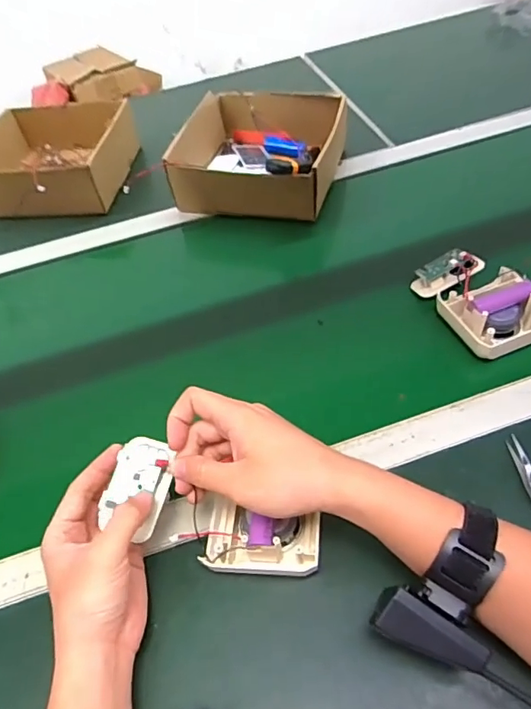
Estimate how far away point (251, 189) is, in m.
0.68
